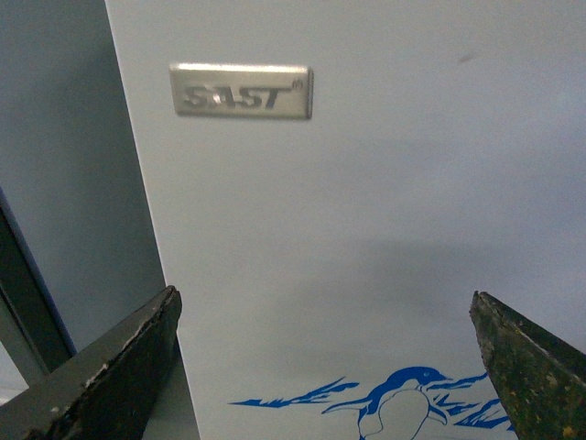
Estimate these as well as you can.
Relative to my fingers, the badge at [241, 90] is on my left.
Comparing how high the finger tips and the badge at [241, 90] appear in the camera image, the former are lower.
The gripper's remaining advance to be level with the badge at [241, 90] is 10.1 cm.
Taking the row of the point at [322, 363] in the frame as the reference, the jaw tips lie above it.
